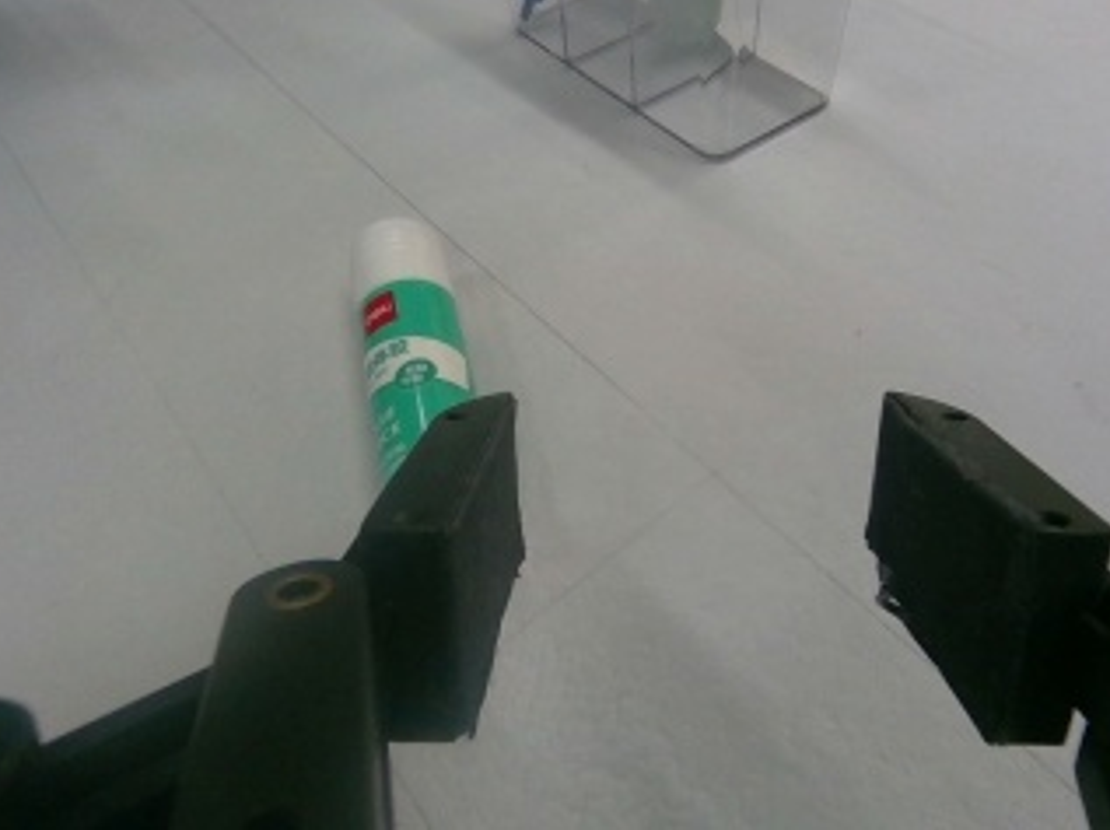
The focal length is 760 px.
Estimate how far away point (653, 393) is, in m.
0.197
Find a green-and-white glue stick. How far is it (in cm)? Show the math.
Position in the image: (414, 369)
Endpoints: (364, 353), (461, 337)
Size in pixels = sqrt((461 - 364)^2 + (353 - 337)^2) = 98 px
True size ≈ 2.3 cm
Distance = focal length * true size / size in pixels = 760 * 2.3 / 98 = 17.8 cm
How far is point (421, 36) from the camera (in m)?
0.314
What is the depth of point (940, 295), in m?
0.214
